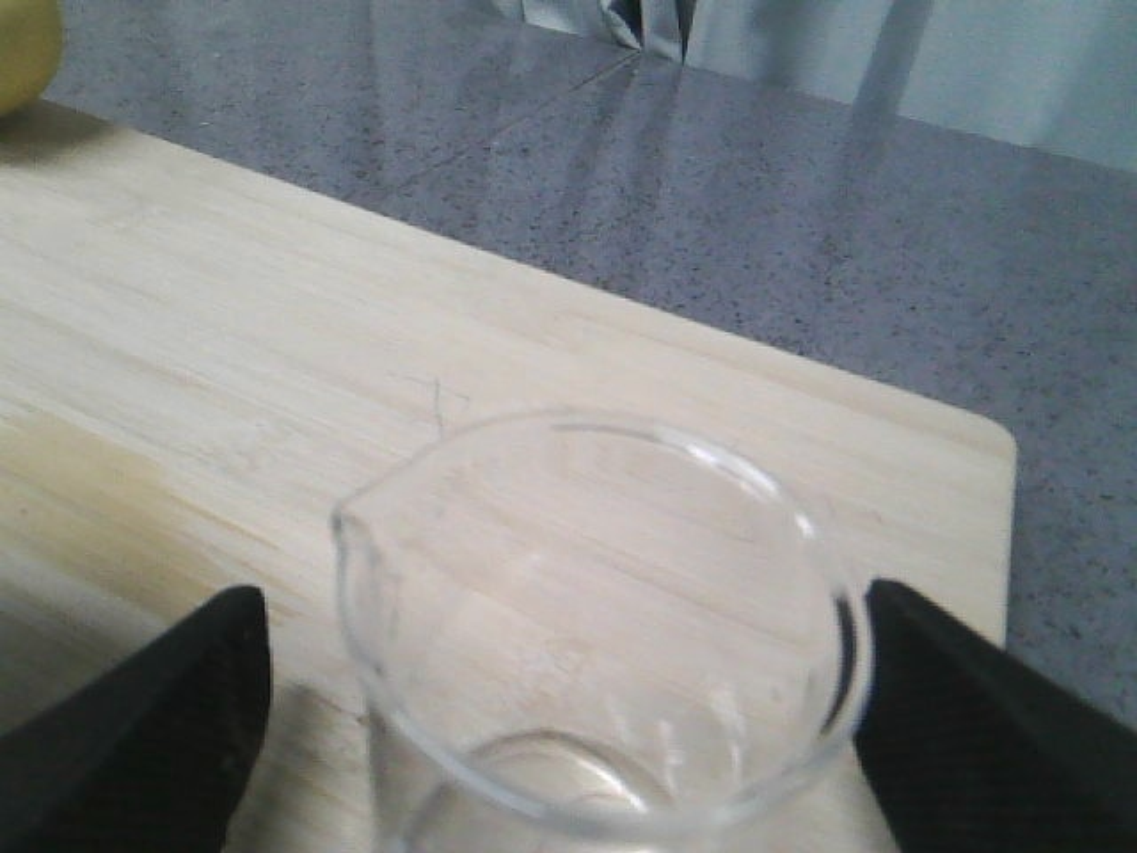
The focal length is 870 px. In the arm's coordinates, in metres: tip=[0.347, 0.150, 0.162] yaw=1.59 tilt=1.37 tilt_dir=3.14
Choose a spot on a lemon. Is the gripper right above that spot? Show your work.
Lemon: at (25, 36)
Going straight down, the gripper lands at: (565, 761)
Error right in the picture ≈ -0.160 m
Error up in the picture ≈ 0.192 m
Picture right, in the arm's axes = (cos(yaw), sin(yaw)) = (cos(1.59), sin(1.59)) = (-0.019, 1.000)
Picture up, in the arm's axes = (-sin(yaw), cos(yaw)) = (-1.000, -0.019)
Move = error right · picture right + error up · picture up = -0.160 · (-0.019, 1.000) + 0.192 · (-1.000, -0.019) = (-0.189, -0.164) m
Target = tip + move = (0.347, 0.150) + (-0.189, -0.164) = (0.158, -0.014) m
Length of the move = √((-0.189)² + (-0.164)²) = 0.250 m
Lined up (within 0.02 m)? 0.250 ≥ 0.02, so no
